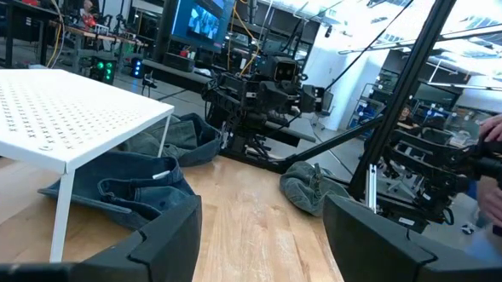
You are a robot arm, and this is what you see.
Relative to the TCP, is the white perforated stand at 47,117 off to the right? no
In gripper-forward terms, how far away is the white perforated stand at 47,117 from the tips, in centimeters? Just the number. 18.1
